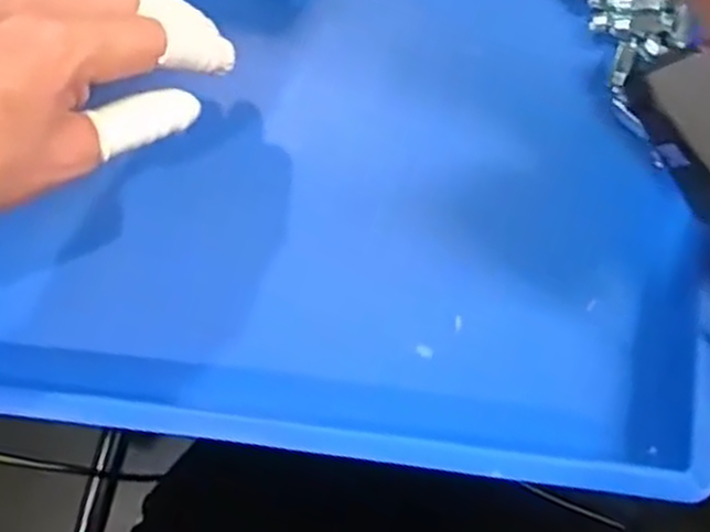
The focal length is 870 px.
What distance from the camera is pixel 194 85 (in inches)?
17.66

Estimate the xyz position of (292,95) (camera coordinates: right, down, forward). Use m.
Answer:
(-0.031, -0.088, 0.441)

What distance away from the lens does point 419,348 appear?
0.419 m

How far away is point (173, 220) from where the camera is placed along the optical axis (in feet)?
1.445

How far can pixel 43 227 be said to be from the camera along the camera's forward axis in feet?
1.463

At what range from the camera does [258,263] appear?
431 millimetres

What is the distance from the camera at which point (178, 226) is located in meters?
0.440

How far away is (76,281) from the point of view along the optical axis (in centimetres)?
44.8

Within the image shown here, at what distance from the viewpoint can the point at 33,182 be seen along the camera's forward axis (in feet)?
1.110

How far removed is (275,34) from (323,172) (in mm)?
81

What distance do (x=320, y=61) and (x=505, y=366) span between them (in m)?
0.179

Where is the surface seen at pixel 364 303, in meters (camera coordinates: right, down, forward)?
(0.005, 0.017, 0.423)

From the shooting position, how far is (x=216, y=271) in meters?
0.435

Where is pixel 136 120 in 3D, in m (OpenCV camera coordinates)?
(-0.091, -0.062, 0.368)

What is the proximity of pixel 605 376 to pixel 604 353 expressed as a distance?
11mm
